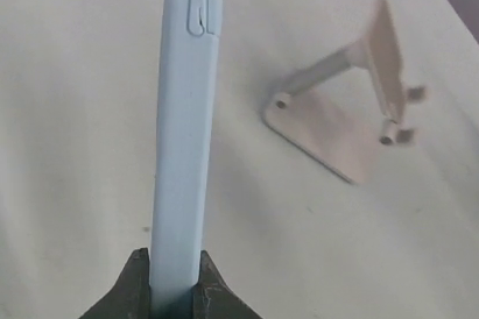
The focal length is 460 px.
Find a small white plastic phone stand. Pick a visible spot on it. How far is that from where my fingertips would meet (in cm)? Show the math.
Where the fingertips would meet: at (173, 250), depth ≈ 14.9 cm
Small white plastic phone stand: at (331, 136), depth ≈ 42.0 cm
Ahead = object depth − fingertip depth = 42.0 − 14.9 = 27.1 cm
Right of the fingertips ≈ 14.3 cm
Down from the fingertips ≈ -7.2 cm
Total distance = √(ahead² + right² + down²) = √(27.1² + 14.3² + (-7.2)²) = 31.5 cm
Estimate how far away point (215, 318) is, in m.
0.088
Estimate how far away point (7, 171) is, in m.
0.301
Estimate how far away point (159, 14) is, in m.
0.400
